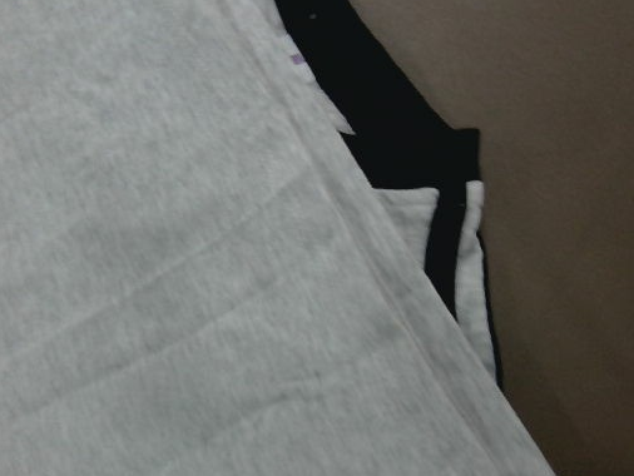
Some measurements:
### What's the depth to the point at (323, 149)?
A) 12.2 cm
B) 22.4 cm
B

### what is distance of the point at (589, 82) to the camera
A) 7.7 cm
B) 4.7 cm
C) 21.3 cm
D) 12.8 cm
C

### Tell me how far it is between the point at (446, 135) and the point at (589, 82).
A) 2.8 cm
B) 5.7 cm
B

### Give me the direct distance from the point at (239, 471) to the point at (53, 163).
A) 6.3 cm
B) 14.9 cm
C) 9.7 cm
B

